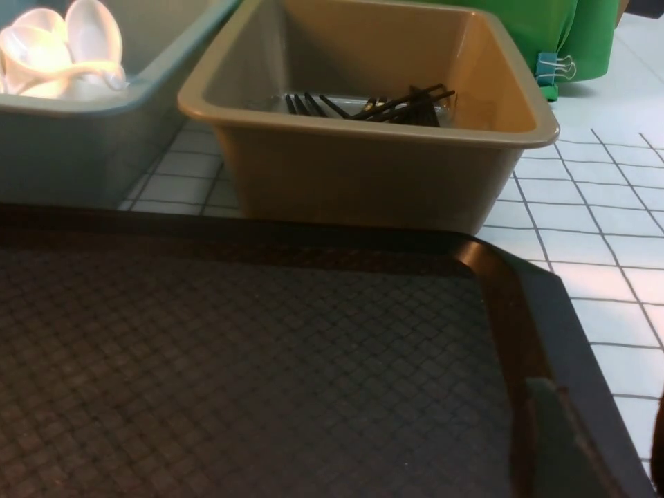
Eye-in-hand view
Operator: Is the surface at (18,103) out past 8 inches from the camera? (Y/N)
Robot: Y.
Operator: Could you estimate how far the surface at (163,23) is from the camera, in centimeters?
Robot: 60.8 centimeters.
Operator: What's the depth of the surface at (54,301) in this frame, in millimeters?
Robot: 357 millimeters.
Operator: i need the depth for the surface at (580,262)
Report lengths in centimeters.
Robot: 41.4 centimeters.
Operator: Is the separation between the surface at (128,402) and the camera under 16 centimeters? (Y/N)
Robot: N.
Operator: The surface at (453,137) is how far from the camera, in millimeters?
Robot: 357 millimeters.
